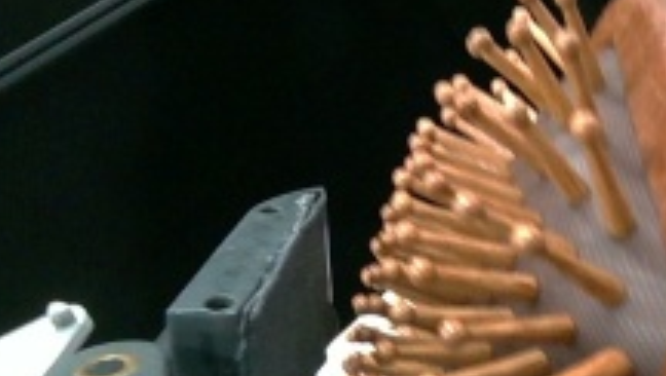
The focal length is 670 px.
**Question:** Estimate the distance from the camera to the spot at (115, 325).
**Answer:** 128 centimetres

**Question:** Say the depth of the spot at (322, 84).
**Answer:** 141 centimetres

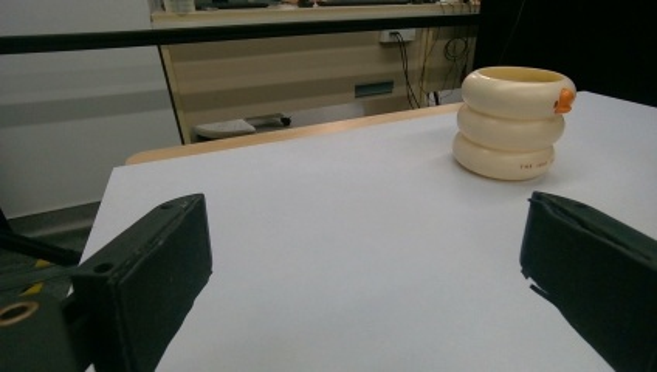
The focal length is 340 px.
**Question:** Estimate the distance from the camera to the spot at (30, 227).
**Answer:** 129 centimetres

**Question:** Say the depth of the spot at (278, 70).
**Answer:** 142 centimetres

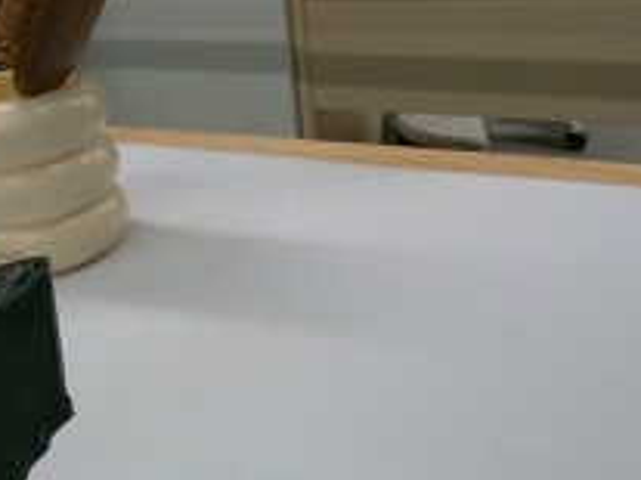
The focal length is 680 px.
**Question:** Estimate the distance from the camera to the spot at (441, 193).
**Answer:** 44 centimetres

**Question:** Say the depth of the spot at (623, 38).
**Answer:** 132 centimetres

